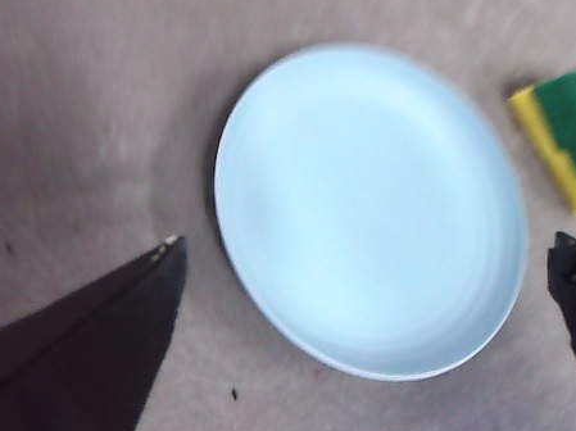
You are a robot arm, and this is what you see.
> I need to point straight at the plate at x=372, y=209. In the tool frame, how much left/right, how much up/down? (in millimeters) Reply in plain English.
Go 1 mm right and 97 mm down.
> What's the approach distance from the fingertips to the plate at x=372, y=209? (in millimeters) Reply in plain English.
215 mm along the approach axis.
